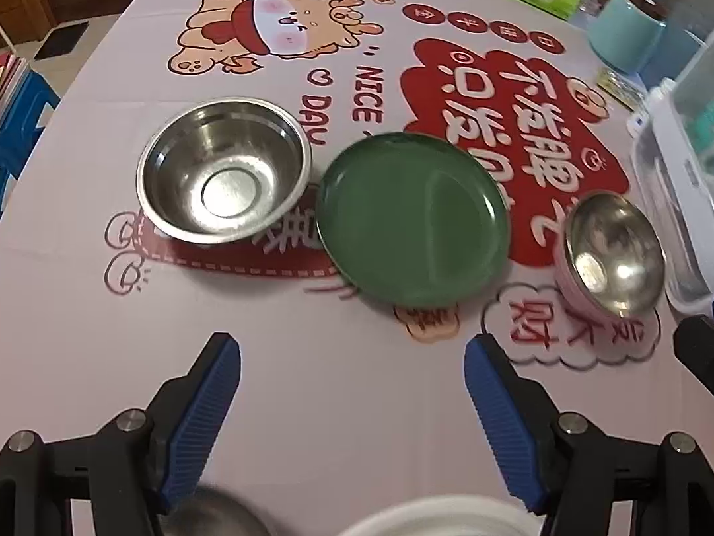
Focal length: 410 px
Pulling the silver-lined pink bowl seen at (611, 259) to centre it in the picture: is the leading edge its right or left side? Left
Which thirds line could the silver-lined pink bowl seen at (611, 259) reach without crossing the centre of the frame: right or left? Right
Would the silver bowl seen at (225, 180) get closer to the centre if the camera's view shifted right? No
